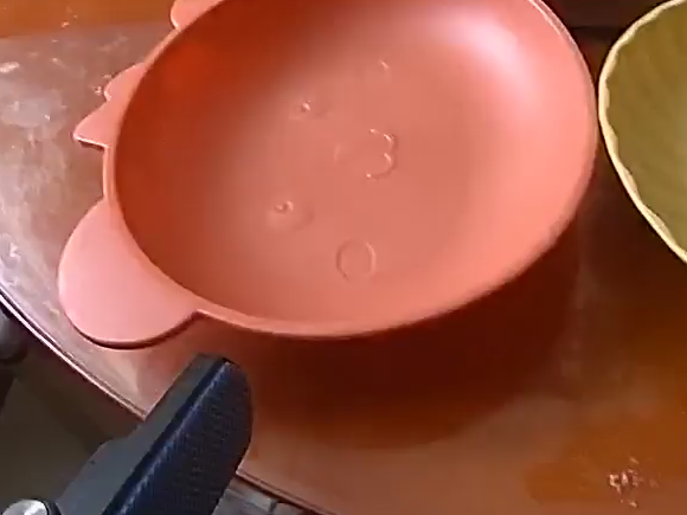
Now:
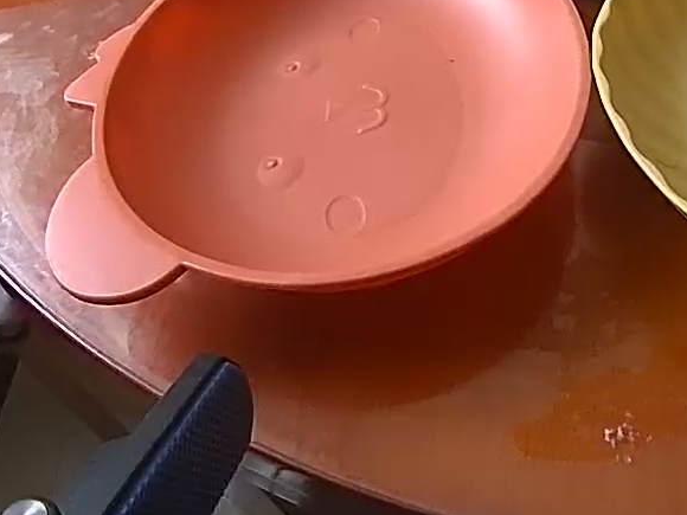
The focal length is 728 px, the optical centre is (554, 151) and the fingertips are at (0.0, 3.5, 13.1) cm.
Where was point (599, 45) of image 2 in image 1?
[606, 94]
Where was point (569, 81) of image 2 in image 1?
[577, 130]
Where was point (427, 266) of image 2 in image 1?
[438, 317]
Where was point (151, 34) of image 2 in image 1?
[160, 74]
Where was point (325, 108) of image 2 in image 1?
[334, 152]
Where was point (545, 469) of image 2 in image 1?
[551, 511]
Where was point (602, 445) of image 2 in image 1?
[607, 489]
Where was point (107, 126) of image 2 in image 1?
[118, 166]
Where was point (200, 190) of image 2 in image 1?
[212, 234]
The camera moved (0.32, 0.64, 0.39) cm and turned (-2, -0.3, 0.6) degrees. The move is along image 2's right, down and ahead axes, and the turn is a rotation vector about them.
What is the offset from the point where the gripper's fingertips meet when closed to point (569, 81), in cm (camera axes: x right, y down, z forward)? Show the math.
Match in image 1: (577, 130)
Lens distortion: too large to triangulate
Depth by eye ≈ 18.6 cm
Right of the camera = (x − centre x) × depth / focal length = (569 − 554) × 18.6 / 728 = 0.4 cm
Down from the camera = (y − centre y) × depth / focal length = (81 − 151) × 18.6 / 728 = -1.8 cm
Offset = (right, down, depth) − fingertips = (0.4, -1.8, 18.6) − (0.0, 3.5, 13.1) = (0.4, -5.3, 5.5) cm
Between the fingers? no
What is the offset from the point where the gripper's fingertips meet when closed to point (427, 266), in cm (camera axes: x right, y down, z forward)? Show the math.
Match in image 1: (438, 317)
Lens distortion: too large to triangulate
Depth by eye ≈ 14.2 cm
Right of the camera = (x − centre x) × depth / focal length = (427 − 554) × 14.2 / 728 = -2.5 cm
Down from the camera = (y − centre y) × depth / focal length = (266 − 151) × 14.2 / 728 = 2.2 cm
Offset = (right, down, depth) − fingertips = (-2.5, 2.2, 14.2) − (0.0, 3.5, 13.1) = (-2.5, -1.3, 1.1) cm
Between the fingers? maybe
